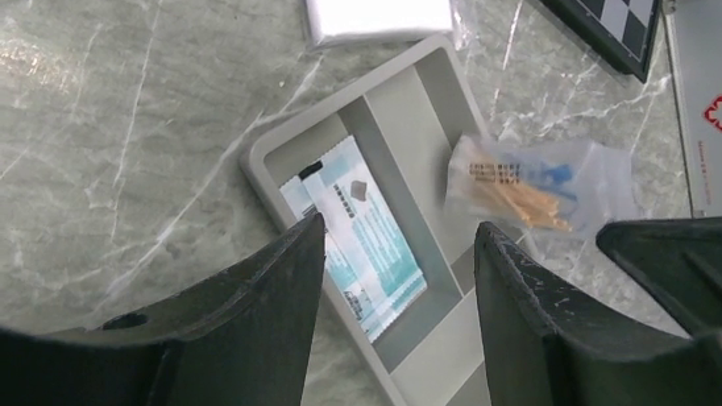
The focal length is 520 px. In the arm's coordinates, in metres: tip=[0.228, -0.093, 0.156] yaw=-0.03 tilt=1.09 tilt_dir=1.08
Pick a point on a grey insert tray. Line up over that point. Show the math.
Grey insert tray: at (409, 111)
Going straight down, the gripper lands at: (222, 207)
Offset right in the picture ~ 0.117 m
Offset up in the picture ~ 0.061 m
Picture right, in the arm's axes = (cos(yaw), sin(yaw)) = (cos(-0.03), sin(-0.03)) = (1.000, -0.030)
Picture up, in the arm's axes = (-sin(yaw), cos(yaw)) = (0.030, 1.000)
Move = offset right * picture right + offset up * picture up = 0.117 * (1.000, -0.030) + 0.061 * (0.030, 1.000) = (0.119, 0.057) m
Goal = tip + move = (0.228, -0.093) + (0.119, 0.057) = (0.347, -0.036) m
Length of the move = sqrt(0.119**2 + 0.057**2) = 0.132 m
Lined up before moving (within 0.02 m)? 0.132 >= 0.02, so no
